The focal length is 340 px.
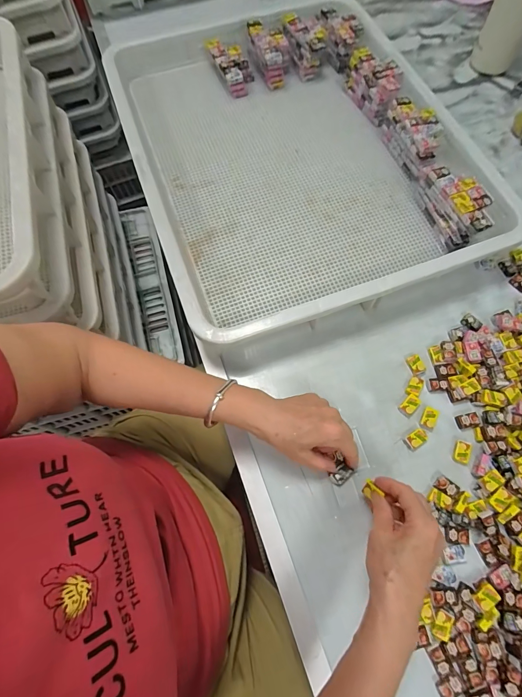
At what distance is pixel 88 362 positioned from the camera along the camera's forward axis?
324mm

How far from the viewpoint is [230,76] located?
2.079ft

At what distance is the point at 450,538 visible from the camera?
36.0cm

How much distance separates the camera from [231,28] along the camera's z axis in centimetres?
66.1

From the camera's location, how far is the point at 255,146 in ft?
1.939

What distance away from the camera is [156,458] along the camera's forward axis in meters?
0.430

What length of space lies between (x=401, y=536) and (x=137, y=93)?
0.854 meters

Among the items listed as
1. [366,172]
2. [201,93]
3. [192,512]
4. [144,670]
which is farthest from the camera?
[201,93]

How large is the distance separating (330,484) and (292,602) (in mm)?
132

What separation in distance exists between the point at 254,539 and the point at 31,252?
48.2cm

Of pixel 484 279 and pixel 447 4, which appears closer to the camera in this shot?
pixel 484 279

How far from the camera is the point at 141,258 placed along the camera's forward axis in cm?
83.4

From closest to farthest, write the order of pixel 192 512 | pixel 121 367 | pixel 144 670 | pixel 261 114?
pixel 144 670 < pixel 121 367 < pixel 192 512 < pixel 261 114

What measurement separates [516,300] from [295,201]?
1.184ft

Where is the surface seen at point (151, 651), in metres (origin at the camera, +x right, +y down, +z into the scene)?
(-0.073, 0.203, 0.215)

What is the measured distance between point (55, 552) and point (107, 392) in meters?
0.158

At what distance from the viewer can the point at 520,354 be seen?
17.26 inches

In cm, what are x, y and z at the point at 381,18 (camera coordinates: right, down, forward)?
(27.5, -73.8, 81.7)

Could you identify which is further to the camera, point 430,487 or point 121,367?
point 430,487

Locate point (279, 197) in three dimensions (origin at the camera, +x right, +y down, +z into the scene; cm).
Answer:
(3.0, -23.3, 55.4)

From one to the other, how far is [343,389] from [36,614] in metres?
0.367

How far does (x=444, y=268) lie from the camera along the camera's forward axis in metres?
0.442
